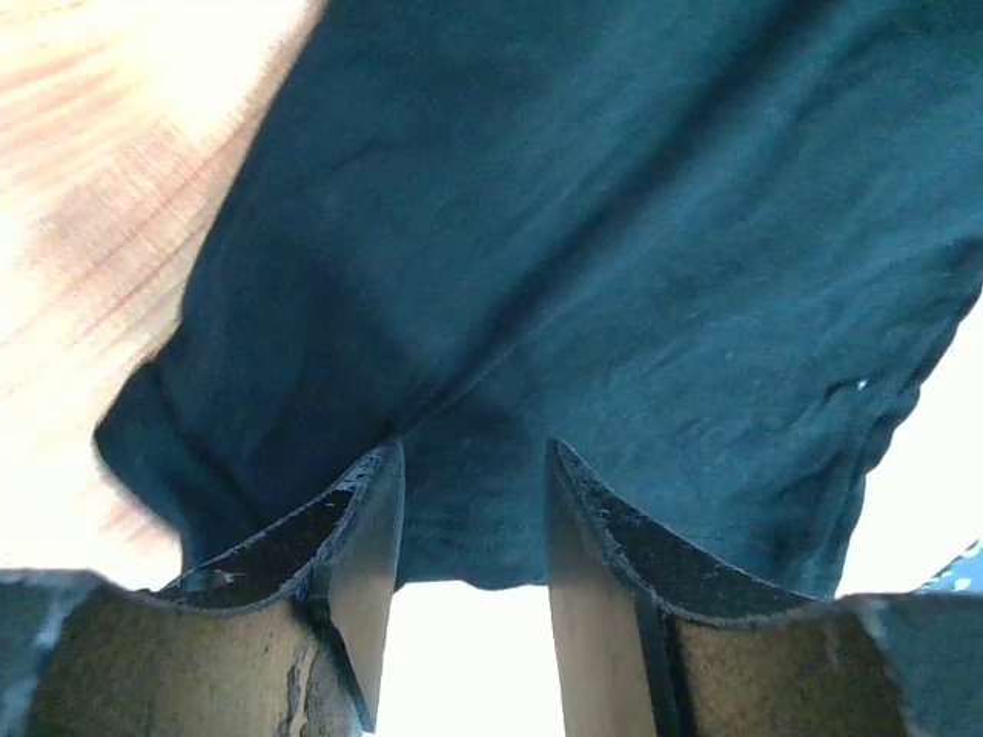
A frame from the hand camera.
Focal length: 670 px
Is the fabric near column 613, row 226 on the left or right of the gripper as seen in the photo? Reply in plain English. right
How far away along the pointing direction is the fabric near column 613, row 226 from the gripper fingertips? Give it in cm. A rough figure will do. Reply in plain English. Close to 3 cm.
